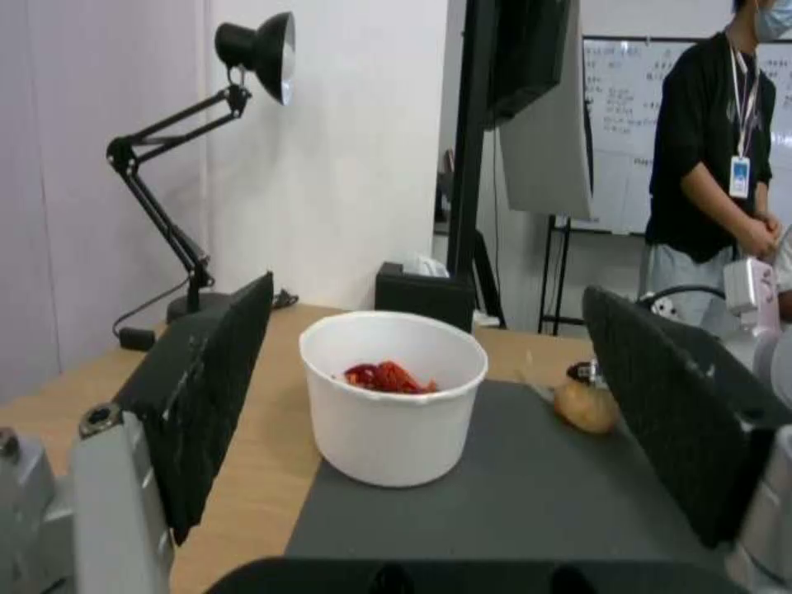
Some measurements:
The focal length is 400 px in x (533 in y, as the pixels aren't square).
The physical width of the bowl comes out to 7 inches.
Between the ball and the bowl, the object deeper in the scene is the ball.
